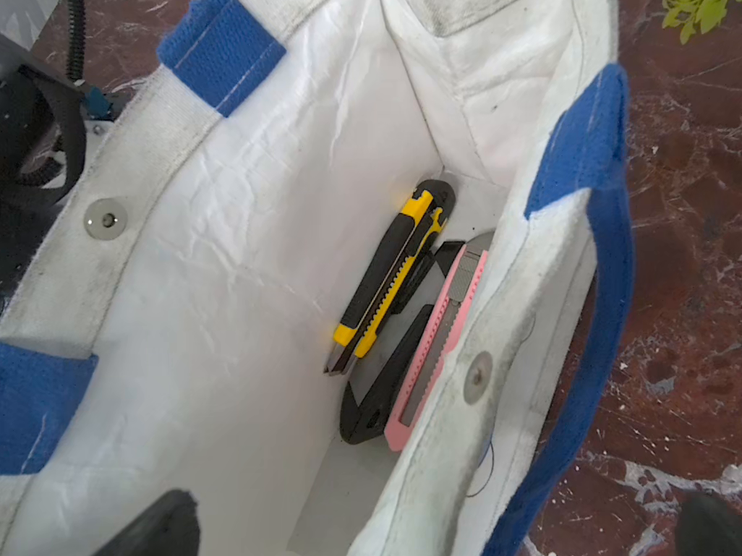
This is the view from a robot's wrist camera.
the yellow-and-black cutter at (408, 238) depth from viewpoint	36.1 cm.
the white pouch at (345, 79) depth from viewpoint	24.6 cm.
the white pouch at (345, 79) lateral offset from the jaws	Left 4.6 cm.
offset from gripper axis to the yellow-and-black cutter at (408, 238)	Left 2.1 cm / down 7.6 cm.
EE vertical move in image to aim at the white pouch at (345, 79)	Up.
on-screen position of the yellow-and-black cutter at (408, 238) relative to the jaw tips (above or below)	Above.
